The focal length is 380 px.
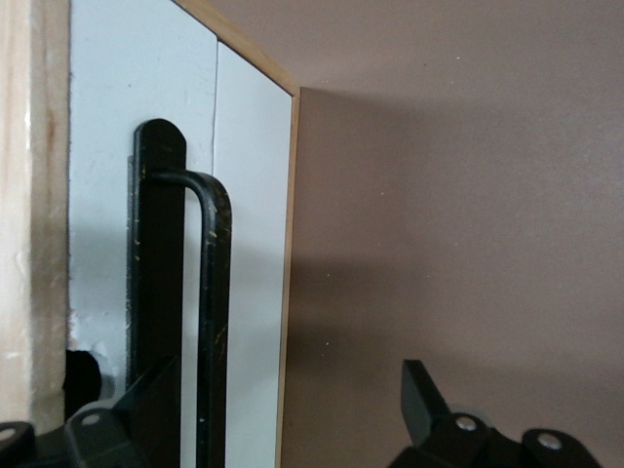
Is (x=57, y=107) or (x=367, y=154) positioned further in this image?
(x=367, y=154)

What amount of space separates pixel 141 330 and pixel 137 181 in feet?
0.196

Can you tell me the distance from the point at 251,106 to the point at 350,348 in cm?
19.2

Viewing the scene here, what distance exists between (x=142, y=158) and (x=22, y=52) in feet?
0.159

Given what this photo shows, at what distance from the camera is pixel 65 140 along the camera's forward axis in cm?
12.1

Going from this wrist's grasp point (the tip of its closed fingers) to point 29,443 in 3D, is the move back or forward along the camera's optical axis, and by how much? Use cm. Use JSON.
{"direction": "back", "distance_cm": 6.4}

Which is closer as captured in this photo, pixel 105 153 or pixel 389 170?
pixel 105 153

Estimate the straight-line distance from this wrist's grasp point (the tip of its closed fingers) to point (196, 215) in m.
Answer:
0.087

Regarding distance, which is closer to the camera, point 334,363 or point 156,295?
point 156,295

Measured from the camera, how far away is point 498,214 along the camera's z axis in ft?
0.845

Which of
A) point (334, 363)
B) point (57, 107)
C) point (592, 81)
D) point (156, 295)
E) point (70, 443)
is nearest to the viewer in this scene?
point (70, 443)

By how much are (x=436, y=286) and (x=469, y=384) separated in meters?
0.074

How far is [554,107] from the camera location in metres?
0.244

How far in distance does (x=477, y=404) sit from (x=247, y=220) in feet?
0.677

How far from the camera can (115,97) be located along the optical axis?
0.138m

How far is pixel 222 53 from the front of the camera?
200 millimetres

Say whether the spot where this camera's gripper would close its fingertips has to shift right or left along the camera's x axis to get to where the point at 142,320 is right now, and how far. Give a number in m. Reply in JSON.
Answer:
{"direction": "left", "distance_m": 0.060}

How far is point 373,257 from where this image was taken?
11.35 inches

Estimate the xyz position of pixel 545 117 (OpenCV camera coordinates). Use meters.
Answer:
(0.151, -0.079, 0.246)

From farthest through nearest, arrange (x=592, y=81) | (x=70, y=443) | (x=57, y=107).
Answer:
(x=592, y=81) → (x=57, y=107) → (x=70, y=443)

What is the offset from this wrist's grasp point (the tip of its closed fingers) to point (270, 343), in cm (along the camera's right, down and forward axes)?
(-2.4, 1.8, 12.4)

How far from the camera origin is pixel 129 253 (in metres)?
0.149

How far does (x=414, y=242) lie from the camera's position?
0.277 meters

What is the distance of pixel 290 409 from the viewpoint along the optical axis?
319 millimetres

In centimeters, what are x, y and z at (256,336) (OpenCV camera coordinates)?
(-4.1, 7.0, 26.7)

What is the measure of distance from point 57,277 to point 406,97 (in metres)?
0.244

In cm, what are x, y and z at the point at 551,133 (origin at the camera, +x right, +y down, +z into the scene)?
(15.4, -6.9, 24.5)
